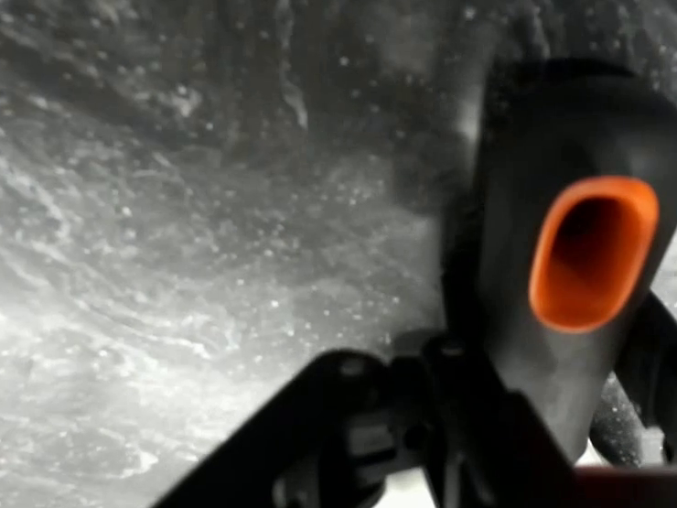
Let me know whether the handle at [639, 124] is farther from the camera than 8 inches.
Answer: no
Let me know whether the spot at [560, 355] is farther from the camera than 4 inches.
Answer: yes
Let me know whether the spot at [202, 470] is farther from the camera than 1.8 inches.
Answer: yes
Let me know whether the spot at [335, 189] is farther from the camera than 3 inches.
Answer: yes
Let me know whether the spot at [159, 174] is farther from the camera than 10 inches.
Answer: no
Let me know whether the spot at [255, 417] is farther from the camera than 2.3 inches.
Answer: yes
